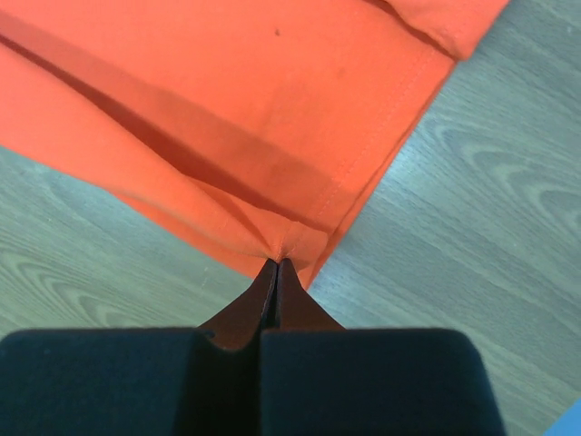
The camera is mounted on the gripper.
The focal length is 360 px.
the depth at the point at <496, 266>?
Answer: Roughly 21.8 centimetres.
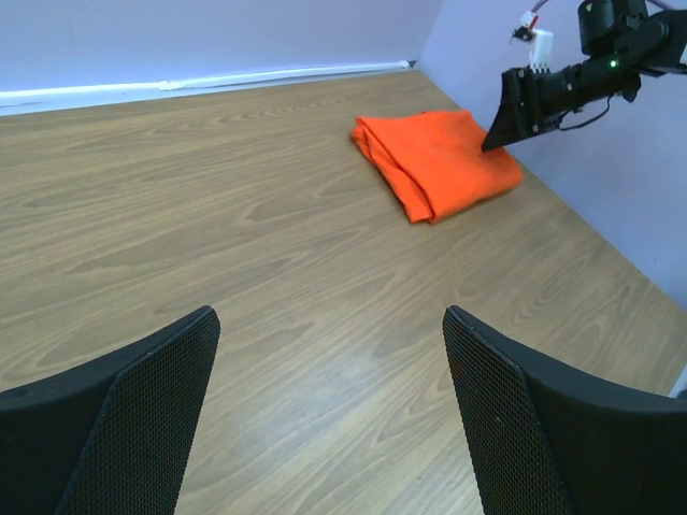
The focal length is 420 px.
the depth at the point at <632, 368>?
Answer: Roughly 55.3 centimetres.
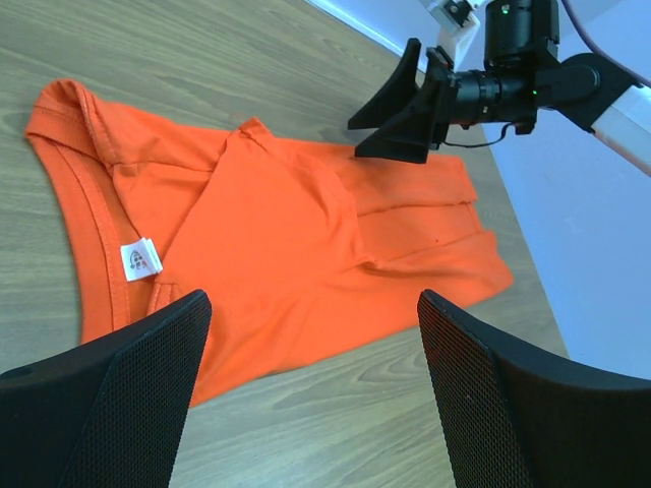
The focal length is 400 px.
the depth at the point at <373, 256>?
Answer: Roughly 44.8 centimetres.
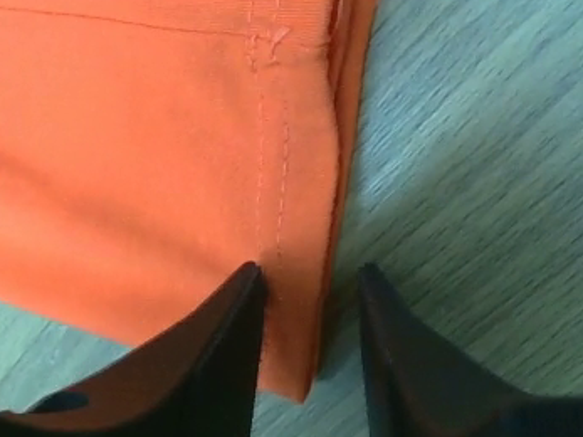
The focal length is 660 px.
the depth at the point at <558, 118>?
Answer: Roughly 13.2 centimetres.
